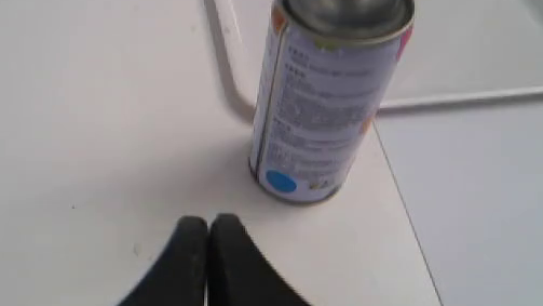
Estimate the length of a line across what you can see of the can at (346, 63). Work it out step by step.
Real size ≈ 5.5 cm
Opposite edges: (265, 51), (392, 71)
Size in the image = √((392 - 265)² + (71 - 51)²) = 129 px
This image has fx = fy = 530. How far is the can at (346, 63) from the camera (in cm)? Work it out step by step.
Distance from the camera = focal length · real size / size in the image = 530 · 5.5 / 129 = 22.6 cm
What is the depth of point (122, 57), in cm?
38.0
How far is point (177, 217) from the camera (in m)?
0.303
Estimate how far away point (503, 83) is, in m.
0.372
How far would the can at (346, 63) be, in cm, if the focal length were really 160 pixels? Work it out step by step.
Distance from the camera = focal length · real size / size in the image = 160 · 5.5 / 129 = 6.8 cm
